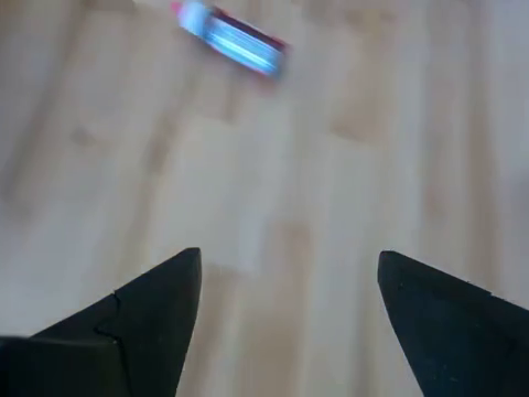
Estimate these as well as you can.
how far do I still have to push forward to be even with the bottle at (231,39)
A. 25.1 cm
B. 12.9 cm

A

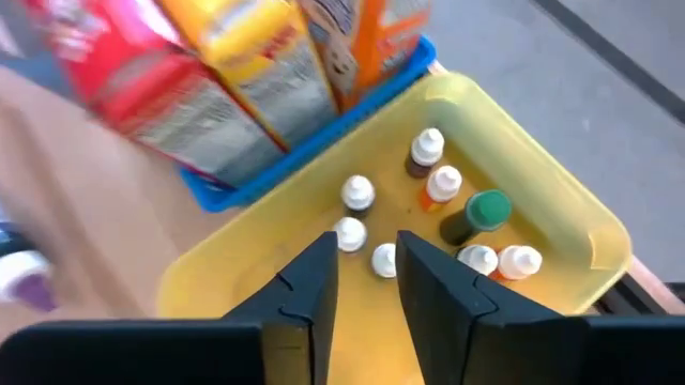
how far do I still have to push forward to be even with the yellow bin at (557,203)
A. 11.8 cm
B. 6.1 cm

B

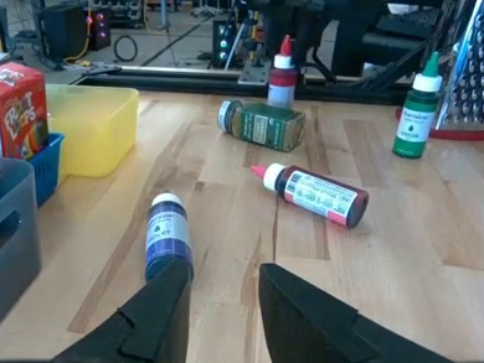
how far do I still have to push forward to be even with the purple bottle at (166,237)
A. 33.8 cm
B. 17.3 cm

B

